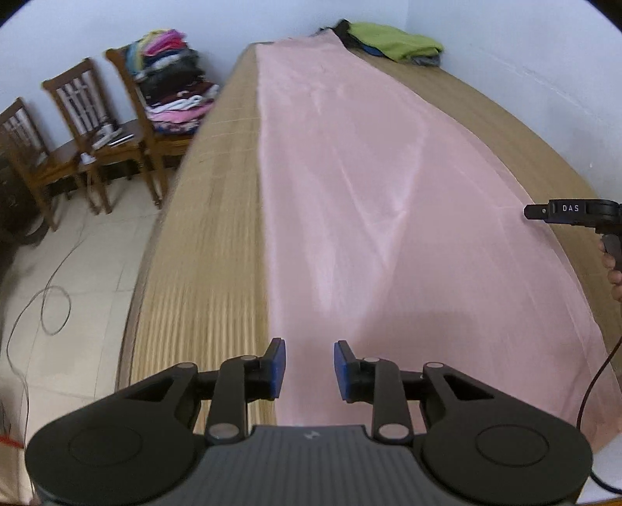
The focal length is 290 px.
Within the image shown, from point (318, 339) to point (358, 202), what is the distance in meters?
0.167

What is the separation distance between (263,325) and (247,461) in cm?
17.6

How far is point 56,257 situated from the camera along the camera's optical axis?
1498 mm

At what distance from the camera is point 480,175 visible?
14.51 inches

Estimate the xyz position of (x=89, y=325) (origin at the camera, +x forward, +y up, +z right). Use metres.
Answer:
(1.190, -0.268, -1.111)

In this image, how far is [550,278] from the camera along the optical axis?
0.867ft

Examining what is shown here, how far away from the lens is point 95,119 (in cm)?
143.7

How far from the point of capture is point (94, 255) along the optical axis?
148.4 cm

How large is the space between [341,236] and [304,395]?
15.7 cm

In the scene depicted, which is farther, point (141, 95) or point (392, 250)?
point (141, 95)

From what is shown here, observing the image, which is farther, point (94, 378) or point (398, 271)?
point (94, 378)

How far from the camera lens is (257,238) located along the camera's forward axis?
0.284m

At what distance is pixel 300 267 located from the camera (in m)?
0.261

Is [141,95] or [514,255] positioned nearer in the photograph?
[514,255]

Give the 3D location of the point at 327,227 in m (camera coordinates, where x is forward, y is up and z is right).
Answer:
(0.293, 0.046, 0.021)

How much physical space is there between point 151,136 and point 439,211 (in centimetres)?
150.3

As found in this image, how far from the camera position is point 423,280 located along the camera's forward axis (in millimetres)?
257
